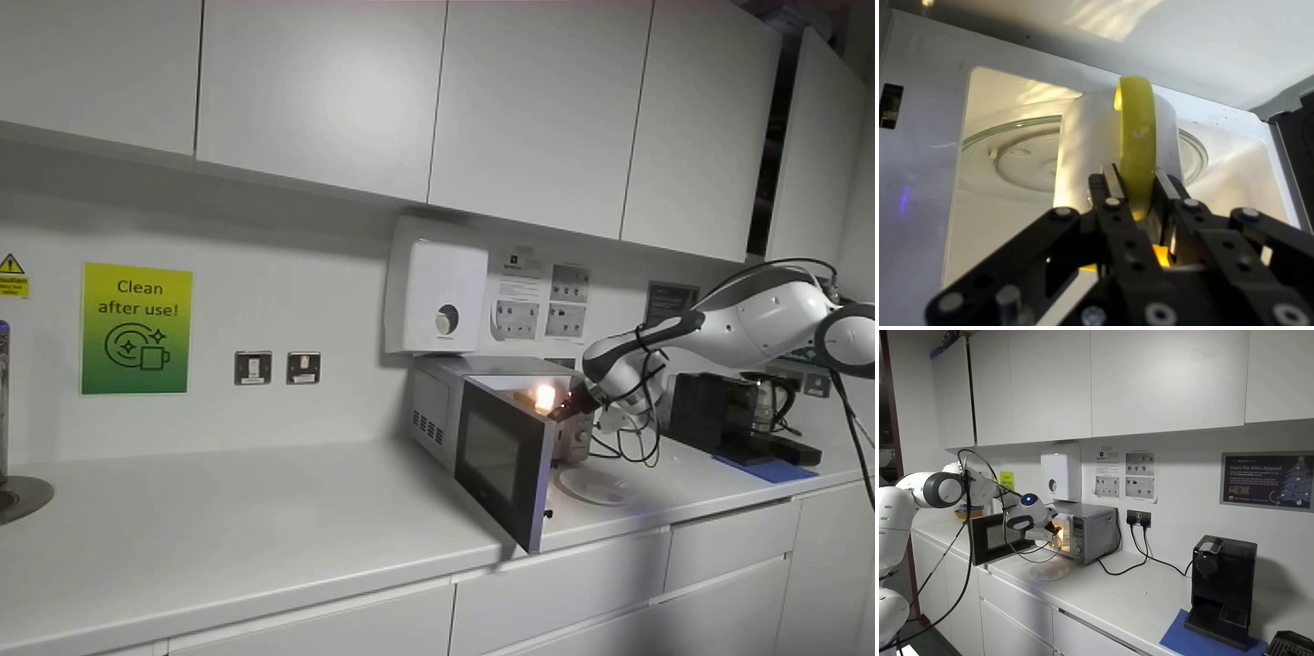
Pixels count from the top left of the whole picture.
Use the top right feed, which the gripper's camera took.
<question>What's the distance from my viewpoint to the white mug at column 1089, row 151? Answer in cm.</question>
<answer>~18.2 centimeters.</answer>
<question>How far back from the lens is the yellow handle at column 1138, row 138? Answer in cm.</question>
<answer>~15.8 centimeters.</answer>
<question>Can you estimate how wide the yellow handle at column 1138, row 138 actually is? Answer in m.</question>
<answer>~0.017 meters.</answer>
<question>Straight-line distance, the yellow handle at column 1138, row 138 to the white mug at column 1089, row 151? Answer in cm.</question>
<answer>~3.2 centimeters.</answer>
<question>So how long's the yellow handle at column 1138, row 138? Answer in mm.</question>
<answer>~73 millimeters.</answer>
